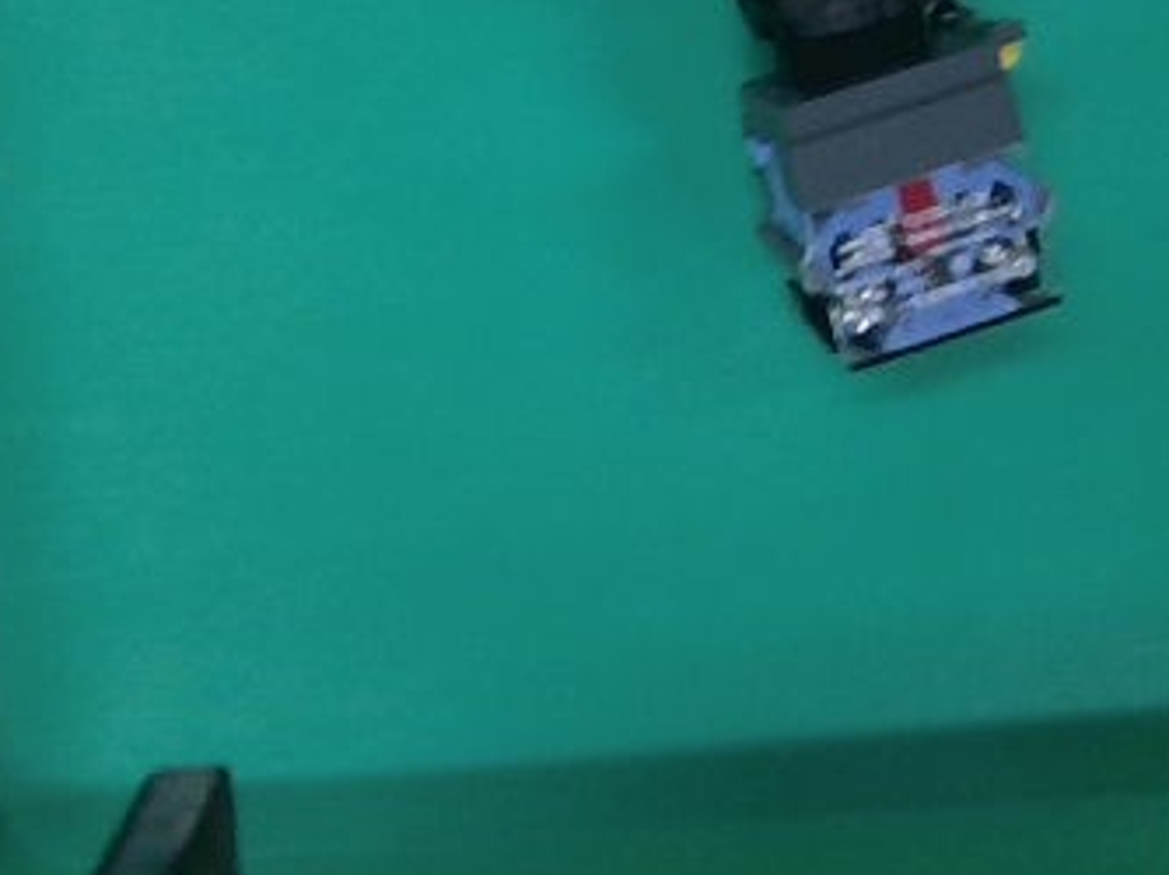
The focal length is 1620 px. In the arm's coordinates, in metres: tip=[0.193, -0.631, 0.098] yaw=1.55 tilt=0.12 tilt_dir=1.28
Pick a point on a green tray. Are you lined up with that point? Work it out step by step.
Green tray: at (299, 386)
Spot straight below the gripper: (590, 515)
Gap right in the image ~ -0.043 m
Gap up in the image ~ 0.023 m
Image right, in the arm's axes = (cos(yaw), sin(yaw)) = (cos(1.55), sin(1.55)) = (0.021, 1.000)
Image up, in the arm's axes = (-sin(yaw), cos(yaw)) = (-1.000, 0.021)
Move = gap right * image right + gap up * image up = -0.043 * (0.021, 1.000) + 0.023 * (-1.000, 0.021) = (-0.024, -0.043) m
New position = tip + move = (0.193, -0.631) + (-0.024, -0.043) = (0.169, -0.674) m
Length of the move = sqrt((-0.024)**2 + (-0.043)**2) = 0.049 m
Lined up (within 0.02 m)? 0.049 >= 0.02, so no
